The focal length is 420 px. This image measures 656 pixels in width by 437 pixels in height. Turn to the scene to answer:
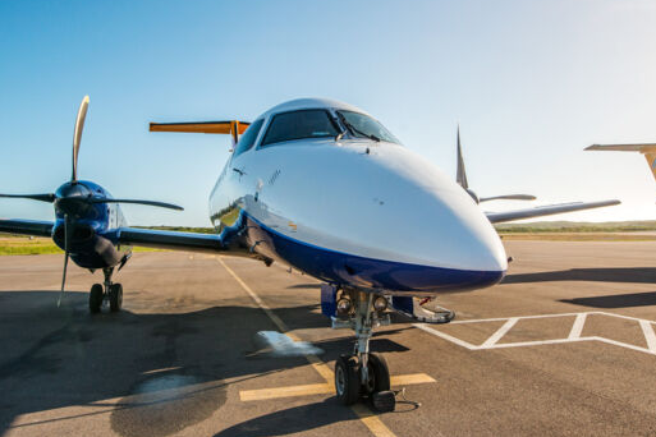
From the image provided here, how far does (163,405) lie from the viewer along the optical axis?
3999 millimetres

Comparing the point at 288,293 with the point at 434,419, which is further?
the point at 288,293

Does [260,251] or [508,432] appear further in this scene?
[260,251]

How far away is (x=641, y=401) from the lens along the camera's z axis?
4.01 meters

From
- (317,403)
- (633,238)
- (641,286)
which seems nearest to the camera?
(317,403)

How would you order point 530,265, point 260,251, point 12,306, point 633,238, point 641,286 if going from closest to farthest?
point 260,251
point 12,306
point 641,286
point 530,265
point 633,238

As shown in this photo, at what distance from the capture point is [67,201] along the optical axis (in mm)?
7281

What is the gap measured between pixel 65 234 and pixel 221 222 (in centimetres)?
321

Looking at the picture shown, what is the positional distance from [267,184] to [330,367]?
8.20 ft

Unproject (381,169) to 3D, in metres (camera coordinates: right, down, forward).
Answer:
(0.43, -0.40, 3.35)

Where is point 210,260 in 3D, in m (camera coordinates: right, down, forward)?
(-8.33, 2.91, 29.51)

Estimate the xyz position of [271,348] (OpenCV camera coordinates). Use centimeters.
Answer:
(-83, 190, 620)

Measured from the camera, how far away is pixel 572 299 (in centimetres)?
1017

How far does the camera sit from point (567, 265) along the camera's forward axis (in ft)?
65.1

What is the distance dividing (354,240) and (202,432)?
6.70ft

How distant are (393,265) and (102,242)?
7.18m

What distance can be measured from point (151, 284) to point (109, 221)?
6.93 metres

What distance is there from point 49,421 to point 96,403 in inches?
17.8

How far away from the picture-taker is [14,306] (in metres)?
10.3

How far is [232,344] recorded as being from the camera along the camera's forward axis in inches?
254

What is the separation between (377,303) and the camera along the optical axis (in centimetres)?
422

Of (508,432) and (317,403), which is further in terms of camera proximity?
(317,403)

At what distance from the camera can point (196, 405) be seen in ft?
13.1
